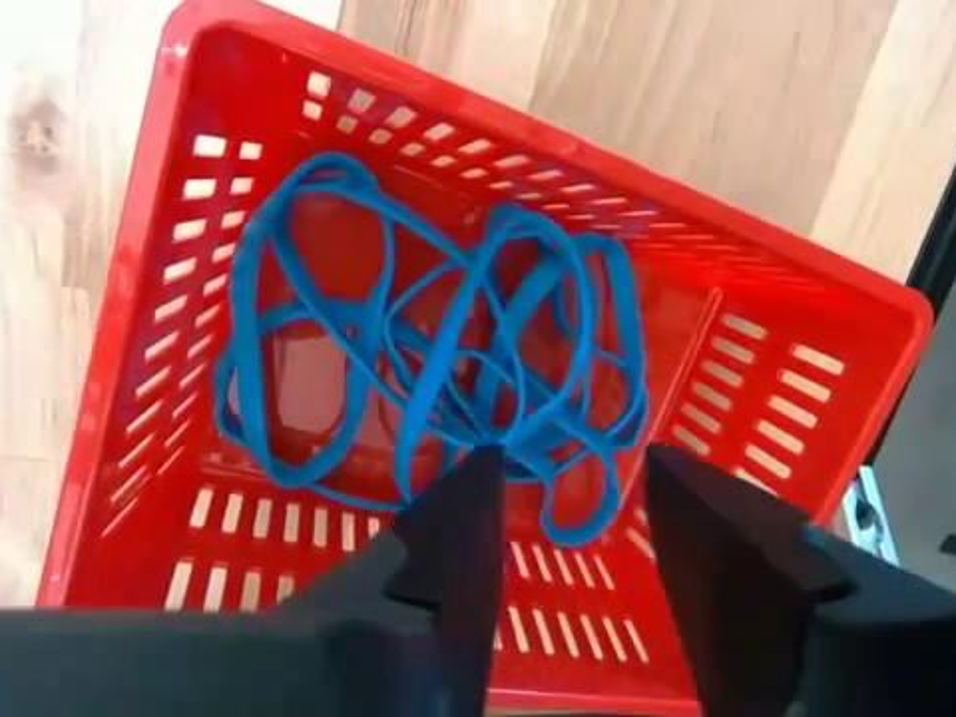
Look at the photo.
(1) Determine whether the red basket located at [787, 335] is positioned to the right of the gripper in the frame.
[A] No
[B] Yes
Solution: B
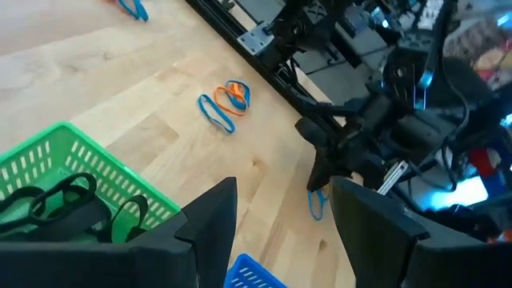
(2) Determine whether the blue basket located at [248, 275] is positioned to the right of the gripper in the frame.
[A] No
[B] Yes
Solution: A
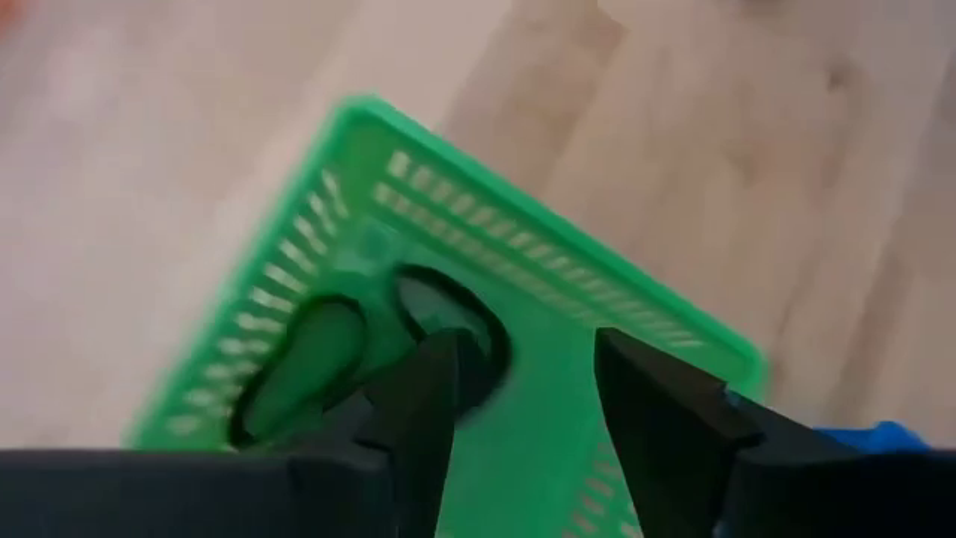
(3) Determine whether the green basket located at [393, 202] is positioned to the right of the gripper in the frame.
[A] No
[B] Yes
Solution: A
